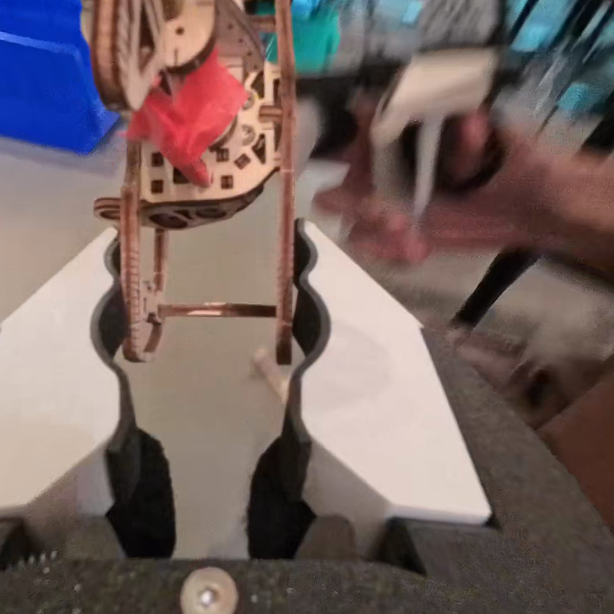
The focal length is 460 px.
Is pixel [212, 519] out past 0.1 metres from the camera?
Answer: yep
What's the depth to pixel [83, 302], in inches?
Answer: 3.6
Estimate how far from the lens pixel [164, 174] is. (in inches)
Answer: 4.4
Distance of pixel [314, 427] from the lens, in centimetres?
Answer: 7.6
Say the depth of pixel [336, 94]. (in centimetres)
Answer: 24.8
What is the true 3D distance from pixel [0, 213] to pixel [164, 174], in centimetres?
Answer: 30.9
